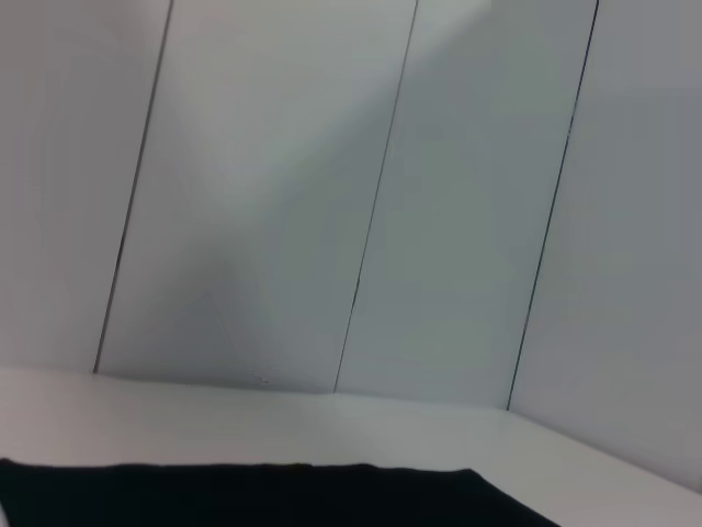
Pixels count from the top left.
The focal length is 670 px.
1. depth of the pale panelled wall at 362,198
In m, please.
approx. 1.115 m
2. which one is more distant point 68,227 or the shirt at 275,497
point 68,227
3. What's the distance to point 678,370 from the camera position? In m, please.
approx. 1.056 m
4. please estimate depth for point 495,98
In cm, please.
approx. 121.9 cm
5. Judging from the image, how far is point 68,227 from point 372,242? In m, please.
approx. 0.478 m
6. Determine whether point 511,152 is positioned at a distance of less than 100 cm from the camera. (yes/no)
no
